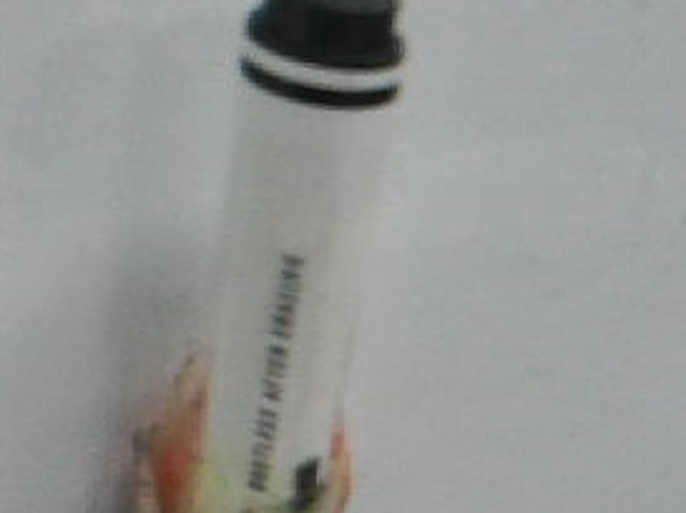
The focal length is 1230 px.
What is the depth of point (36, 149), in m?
0.130
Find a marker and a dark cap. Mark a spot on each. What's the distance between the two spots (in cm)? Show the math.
Marker: at (242, 486), depth ~ 14.0 cm
Dark cap: at (320, 16), depth ~ 11.3 cm
Offset in the image plane ~ 4.5 cm
Depth offset = 14.0 - 11.3 = 2.7 cm
Distance = sqrt(offset in the image plane**2 + depth offset**2) = sqrt(4.5**2 + 2.7**2) = 5.2 cm
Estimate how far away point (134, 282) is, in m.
0.144
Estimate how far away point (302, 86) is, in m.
0.116
